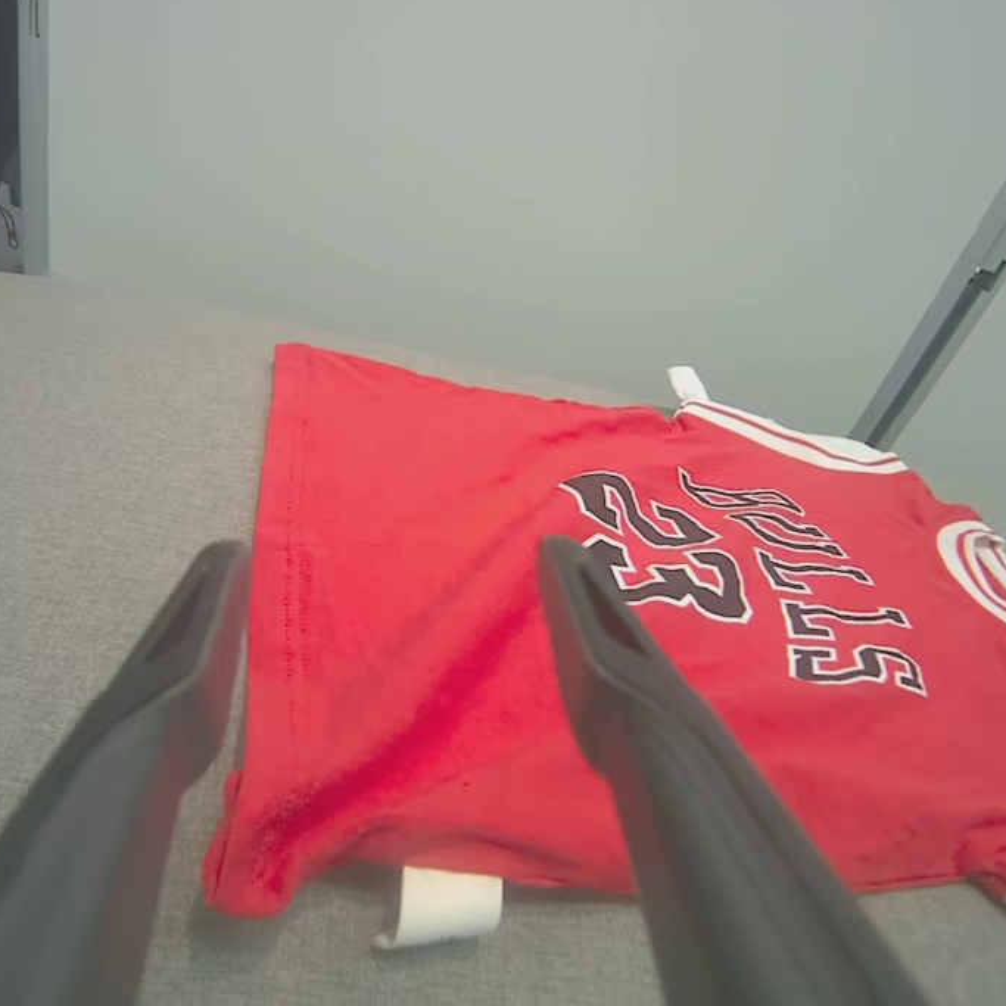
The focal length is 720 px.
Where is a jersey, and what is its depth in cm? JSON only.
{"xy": [971, 743], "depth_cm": 27.0}
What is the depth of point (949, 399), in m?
0.847
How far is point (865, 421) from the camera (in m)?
0.869
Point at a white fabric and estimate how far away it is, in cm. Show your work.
Pixel: (447, 900)
Opposite edges: (398, 908), (500, 908)
Size in the image = 500 - 398 = 102 px
True size: about 2.5 cm
Depth = focal length * true size / size in the image = 720 * 2.5 / 102 = 17.6 cm
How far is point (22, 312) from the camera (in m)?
0.417
